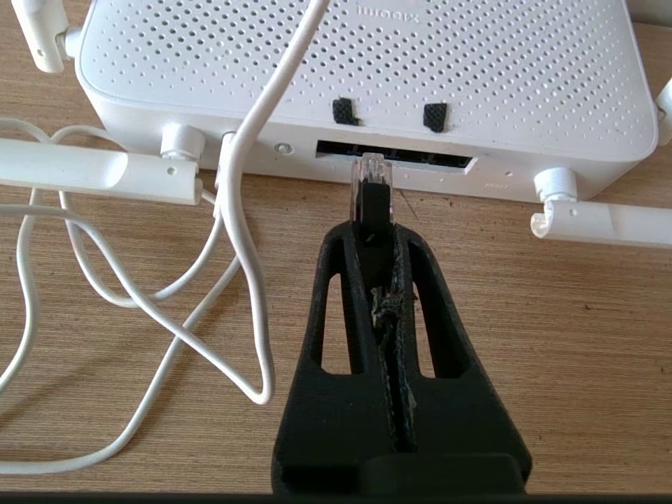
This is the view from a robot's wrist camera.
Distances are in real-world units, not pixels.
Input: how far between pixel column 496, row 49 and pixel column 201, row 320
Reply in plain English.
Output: The actual distance between pixel column 496, row 49 and pixel column 201, row 320 is close to 15.1 cm.
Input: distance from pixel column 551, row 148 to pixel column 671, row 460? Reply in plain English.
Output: The segment joining pixel column 551, row 148 and pixel column 671, row 460 has a length of 11.9 cm.
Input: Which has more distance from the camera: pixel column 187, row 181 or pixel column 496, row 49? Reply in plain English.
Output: Of pixel column 496, row 49 and pixel column 187, row 181, the more remote from the camera is pixel column 496, row 49.
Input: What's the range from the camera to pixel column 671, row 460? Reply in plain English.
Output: The estimated depth of pixel column 671, row 460 from the camera is 16.0 cm.
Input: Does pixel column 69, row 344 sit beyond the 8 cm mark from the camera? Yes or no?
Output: Yes.
